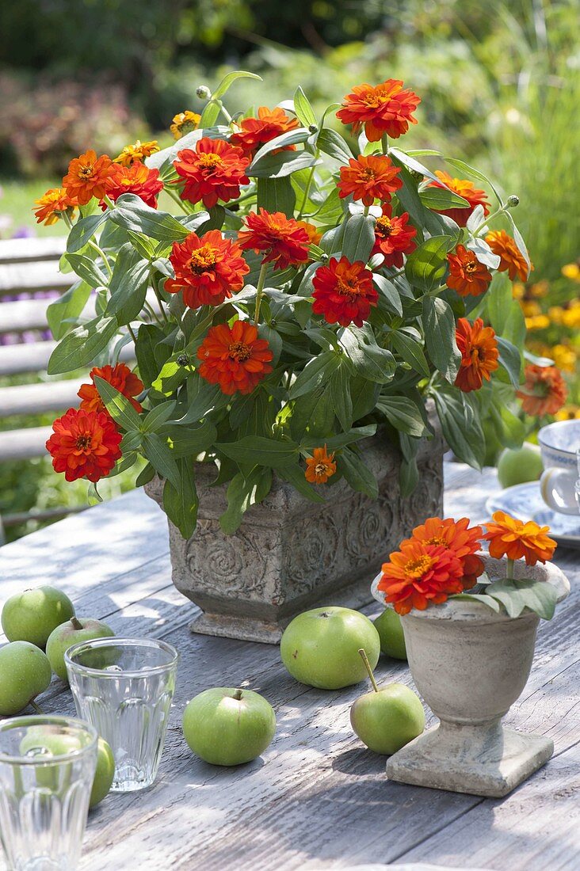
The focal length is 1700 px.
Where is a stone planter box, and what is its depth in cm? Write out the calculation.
Position in the image: (297, 545)
Opposite edges: (182, 592), (441, 485)
Size in pixels = sqrt((441 - 182)^2 + (592 - 485)^2) = 280 px
True size: about 20.8 cm
Depth = focal length * true size / size in pixels = 1700 * 20.8 / 280 = 126.3 cm
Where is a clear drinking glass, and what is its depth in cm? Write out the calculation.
Position in the image: (126, 700)
Opposite edges: (112, 637), (143, 787)
Size in pixels = sqrt((143 - 112)^2 + (787 - 637)^2) = 153 px
True size: about 9.5 cm
Depth = focal length * true size / size in pixels = 1700 * 9.5 / 153 = 105.6 cm
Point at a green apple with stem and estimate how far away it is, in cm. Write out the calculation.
Position in the image: (387, 715)
Opposite edges: (361, 650), (399, 749)
Size in pixels = sqrt((399 - 361)^2 + (749 - 650)^2) = 106 px
True size: about 6.7 cm
Depth = focal length * true size / size in pixels = 1700 * 6.7 / 106 = 107.5 cm
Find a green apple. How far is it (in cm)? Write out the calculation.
Position in the image: (329, 647)
Opposite edges: (280, 653), (379, 641)
Size in pixels = sqrt((379 - 280)^2 + (653 - 641)^2) = 100 px
True size: about 6.8 cm
Depth = focal length * true size / size in pixels = 1700 * 6.8 / 100 = 115.6 cm
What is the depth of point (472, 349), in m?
1.221
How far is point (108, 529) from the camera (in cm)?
155.5
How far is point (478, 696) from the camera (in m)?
1.039
